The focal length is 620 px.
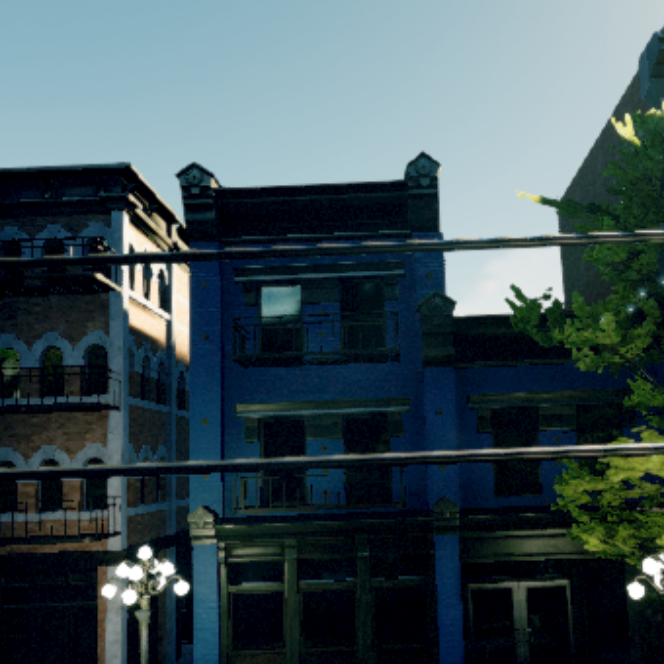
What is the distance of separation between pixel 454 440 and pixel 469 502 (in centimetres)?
139

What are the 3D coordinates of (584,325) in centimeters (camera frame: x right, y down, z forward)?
(398, -8, 950)

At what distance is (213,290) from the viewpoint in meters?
14.1

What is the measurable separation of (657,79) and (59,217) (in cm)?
1400

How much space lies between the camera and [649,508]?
1024 cm

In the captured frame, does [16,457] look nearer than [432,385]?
No

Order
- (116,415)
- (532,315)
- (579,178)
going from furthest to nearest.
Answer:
(579,178) > (116,415) > (532,315)

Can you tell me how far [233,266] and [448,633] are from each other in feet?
29.9

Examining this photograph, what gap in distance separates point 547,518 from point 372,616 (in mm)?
4169

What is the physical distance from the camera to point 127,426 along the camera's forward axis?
14212mm

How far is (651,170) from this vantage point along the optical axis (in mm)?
9717

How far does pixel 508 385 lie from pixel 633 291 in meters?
3.36

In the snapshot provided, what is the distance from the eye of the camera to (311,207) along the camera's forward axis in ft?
46.4

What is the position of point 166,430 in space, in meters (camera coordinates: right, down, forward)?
(-4.31, 2.71, 16.89)

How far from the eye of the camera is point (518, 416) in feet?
43.1

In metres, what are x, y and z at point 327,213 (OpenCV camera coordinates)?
(-0.04, -2.53, 14.29)

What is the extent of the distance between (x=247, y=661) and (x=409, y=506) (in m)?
4.66

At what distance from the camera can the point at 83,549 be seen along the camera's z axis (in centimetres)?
1360

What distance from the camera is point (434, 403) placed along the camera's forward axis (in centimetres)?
1305

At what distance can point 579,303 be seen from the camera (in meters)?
9.49

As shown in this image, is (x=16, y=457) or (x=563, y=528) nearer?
(x=563, y=528)

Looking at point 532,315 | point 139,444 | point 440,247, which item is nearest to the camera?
point 440,247

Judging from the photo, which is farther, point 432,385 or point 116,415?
point 116,415
